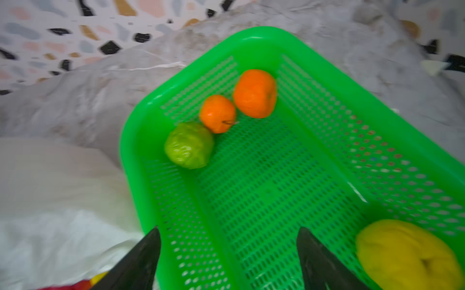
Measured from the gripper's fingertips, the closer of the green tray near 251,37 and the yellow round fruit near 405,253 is the yellow round fruit.
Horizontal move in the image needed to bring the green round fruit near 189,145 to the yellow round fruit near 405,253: right.
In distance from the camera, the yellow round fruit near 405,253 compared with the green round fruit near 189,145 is closer.
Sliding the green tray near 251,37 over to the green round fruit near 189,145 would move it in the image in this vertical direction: down.
